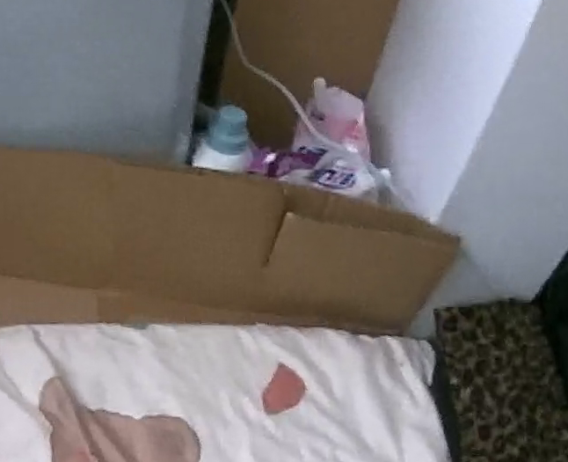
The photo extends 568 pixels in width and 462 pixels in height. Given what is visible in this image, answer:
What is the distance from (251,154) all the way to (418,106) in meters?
0.239

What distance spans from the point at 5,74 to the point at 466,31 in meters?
0.540

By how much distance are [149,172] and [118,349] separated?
220 millimetres

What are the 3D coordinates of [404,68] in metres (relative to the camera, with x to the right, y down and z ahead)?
(0.179, -0.236, 0.919)

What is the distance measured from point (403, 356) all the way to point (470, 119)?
0.335m

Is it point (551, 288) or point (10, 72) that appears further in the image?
point (551, 288)

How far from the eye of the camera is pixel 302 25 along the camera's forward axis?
3.168 feet

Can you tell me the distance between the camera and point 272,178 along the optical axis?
784 mm

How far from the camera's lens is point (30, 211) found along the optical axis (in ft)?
2.435

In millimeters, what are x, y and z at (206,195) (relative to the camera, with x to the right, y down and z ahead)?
(-87, -40, 735)

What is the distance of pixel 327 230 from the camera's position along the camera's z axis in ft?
2.503

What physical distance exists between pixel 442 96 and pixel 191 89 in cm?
31.5

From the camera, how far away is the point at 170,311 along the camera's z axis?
827 millimetres

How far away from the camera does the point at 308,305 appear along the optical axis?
850 mm

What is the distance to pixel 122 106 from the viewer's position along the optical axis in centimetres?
74.7

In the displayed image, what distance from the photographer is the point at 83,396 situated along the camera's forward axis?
696 mm

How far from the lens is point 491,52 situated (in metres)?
0.692

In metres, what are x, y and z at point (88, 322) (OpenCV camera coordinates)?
(-0.243, 0.113, 0.781)

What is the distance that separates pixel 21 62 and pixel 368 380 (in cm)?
57.5
